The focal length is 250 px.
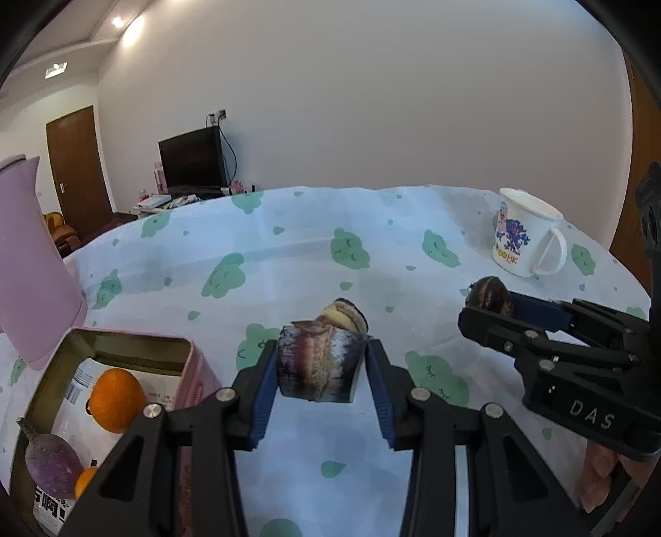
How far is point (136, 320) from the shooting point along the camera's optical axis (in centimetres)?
20.9

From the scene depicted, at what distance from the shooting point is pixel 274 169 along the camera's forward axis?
1.421m

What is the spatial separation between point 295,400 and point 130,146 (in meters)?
3.239

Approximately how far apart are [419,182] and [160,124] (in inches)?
87.21

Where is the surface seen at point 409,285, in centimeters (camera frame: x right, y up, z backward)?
(8.8, -0.3, -25.0)

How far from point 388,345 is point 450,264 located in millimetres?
157

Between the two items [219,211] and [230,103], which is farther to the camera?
[230,103]

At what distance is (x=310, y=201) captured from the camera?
0.307 m

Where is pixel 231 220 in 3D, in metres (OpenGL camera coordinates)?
(-0.115, 0.077, -0.291)

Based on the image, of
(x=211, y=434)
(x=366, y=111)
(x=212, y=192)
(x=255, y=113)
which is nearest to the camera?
(x=211, y=434)

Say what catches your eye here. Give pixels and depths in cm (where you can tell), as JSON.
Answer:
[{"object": "chestnut", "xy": [489, 289], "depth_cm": 12.6}, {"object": "purple round fruit", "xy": [51, 460]}, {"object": "open tin box", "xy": [123, 337], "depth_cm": 13.8}]

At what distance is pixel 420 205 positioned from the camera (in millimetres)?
323

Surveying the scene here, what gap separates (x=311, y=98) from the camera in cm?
108.0

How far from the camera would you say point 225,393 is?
0.076m

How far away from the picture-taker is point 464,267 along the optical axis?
0.909 feet

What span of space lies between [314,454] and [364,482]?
34mm

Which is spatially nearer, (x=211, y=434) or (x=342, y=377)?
(x=211, y=434)

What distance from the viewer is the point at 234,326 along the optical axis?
0.208 meters
